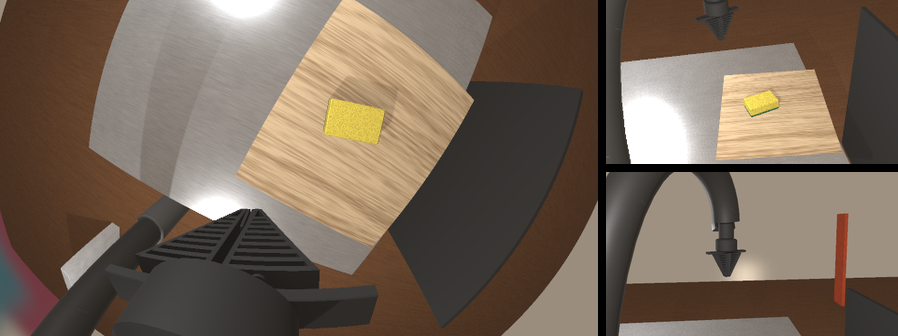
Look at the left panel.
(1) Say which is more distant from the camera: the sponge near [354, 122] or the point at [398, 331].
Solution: point at [398, 331]
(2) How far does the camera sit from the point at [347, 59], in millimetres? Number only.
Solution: 394
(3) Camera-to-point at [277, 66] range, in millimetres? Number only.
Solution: 402
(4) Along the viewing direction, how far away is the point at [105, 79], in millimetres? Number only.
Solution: 398
